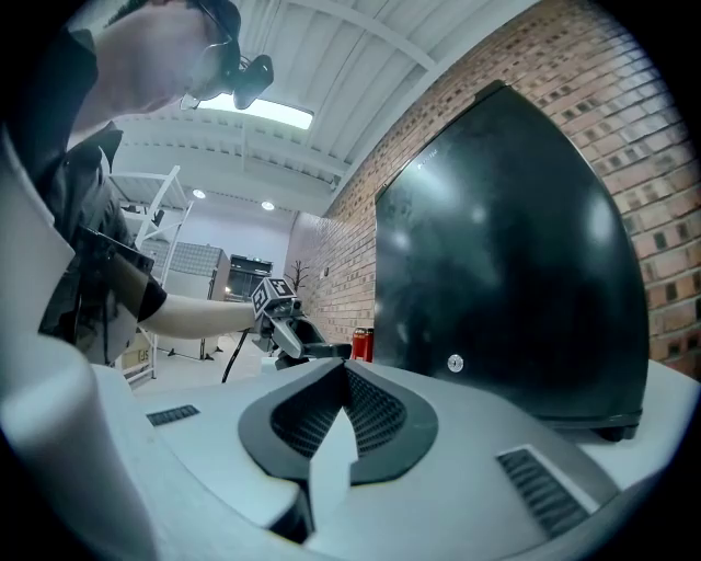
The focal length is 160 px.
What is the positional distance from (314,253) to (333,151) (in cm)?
146.1

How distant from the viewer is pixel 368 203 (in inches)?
50.20

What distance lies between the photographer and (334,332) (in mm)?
1410

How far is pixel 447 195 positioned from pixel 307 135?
2.232 m

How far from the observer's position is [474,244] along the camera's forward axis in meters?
0.177

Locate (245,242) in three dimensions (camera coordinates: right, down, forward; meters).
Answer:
(-2.899, -1.022, 4.183)

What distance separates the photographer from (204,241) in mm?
3620

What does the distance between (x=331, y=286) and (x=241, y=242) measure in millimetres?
3911

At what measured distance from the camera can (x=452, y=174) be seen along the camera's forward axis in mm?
211

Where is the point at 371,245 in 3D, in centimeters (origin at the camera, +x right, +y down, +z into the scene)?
(16.1, -22.8, 112.6)

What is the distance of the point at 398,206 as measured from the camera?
33.5cm

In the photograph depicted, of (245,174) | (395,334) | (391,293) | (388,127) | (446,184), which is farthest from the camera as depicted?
(245,174)

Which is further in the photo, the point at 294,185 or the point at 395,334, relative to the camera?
the point at 294,185

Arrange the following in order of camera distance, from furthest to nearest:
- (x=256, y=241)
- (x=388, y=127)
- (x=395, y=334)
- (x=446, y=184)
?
(x=256, y=241) → (x=388, y=127) → (x=395, y=334) → (x=446, y=184)

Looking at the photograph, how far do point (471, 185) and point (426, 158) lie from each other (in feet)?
0.430

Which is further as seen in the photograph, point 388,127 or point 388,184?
point 388,127

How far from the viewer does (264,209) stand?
4.425 meters

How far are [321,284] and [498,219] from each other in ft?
6.174

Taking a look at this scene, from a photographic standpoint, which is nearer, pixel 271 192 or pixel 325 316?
pixel 325 316

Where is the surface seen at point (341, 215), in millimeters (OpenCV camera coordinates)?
(-84, -716, 1790)

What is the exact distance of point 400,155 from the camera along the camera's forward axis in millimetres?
977

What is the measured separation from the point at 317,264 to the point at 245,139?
1836mm

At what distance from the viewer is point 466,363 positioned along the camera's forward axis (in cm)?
16.0
